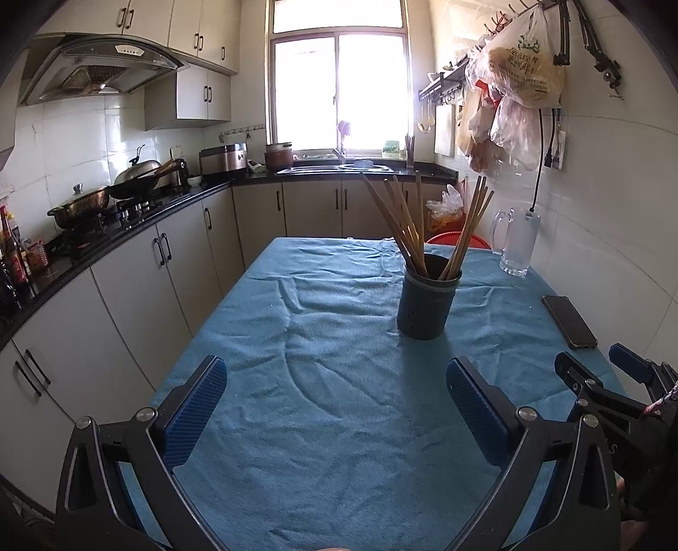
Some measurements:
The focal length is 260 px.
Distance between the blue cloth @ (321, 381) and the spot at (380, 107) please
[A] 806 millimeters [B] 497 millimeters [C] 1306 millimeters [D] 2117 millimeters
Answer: D
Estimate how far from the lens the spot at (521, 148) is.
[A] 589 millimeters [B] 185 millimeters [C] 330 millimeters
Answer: A
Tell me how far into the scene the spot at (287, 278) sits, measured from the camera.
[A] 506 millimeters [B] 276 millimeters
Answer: A
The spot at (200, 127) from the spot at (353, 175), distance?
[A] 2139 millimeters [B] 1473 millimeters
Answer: B
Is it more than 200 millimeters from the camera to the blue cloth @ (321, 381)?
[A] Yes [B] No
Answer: A
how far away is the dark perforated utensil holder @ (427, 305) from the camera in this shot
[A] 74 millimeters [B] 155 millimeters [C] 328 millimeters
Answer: C
